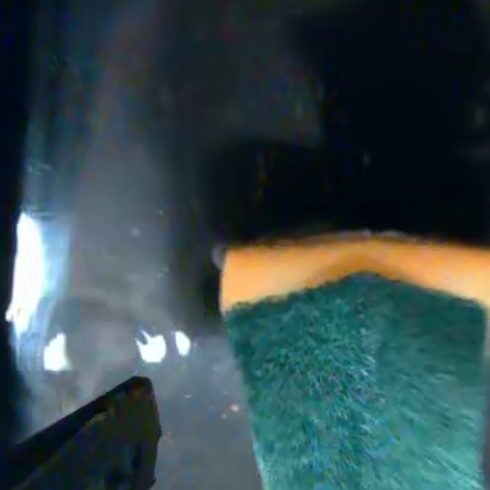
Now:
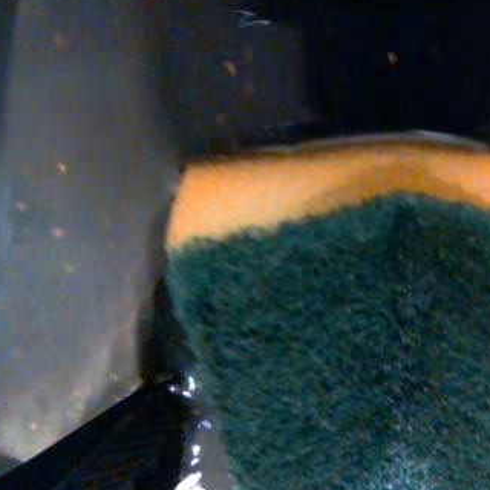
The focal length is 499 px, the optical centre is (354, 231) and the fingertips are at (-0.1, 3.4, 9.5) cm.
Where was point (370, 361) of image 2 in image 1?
[345, 378]
